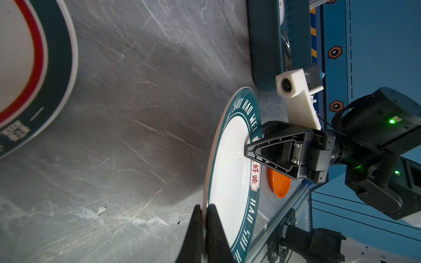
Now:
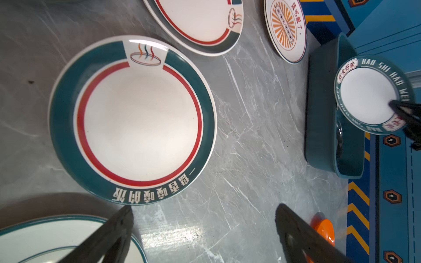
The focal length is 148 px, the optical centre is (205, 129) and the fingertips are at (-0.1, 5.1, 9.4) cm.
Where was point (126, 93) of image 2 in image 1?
out of view
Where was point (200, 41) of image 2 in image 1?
out of view
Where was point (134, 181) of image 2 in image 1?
out of view
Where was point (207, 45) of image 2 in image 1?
out of view
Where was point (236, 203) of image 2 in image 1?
[166, 149]
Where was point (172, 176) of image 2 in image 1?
out of view
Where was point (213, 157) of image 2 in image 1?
[99, 90]
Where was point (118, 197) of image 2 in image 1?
out of view
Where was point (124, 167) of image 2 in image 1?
out of view
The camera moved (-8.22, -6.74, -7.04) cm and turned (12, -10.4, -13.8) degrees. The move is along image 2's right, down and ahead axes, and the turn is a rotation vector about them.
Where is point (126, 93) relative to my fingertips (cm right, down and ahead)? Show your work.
Match in image 1: out of view, so can't triangulate
Depth ≈ 17.5 cm
Right of the camera ≈ -9.3 cm
Down from the camera ≈ -4.0 cm
From the fingertips = (right, down, depth) - fingertips = (-9.3, -4.0, 17.5) - (-0.1, 5.1, 9.4) = (-9.2, -9.1, 8.1) cm
Between the fingers? no
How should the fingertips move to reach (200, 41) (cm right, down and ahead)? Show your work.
Match in image 1: out of view, so can't triangulate
Depth ≈ 22.7 cm
Right of the camera ≈ -0.7 cm
Down from the camera ≈ -12.6 cm
From the fingertips = (right, down, depth) - fingertips = (-0.7, -12.6, 22.7) - (-0.1, 5.1, 9.4) = (-0.6, -17.7, 13.3) cm
Between the fingers? no
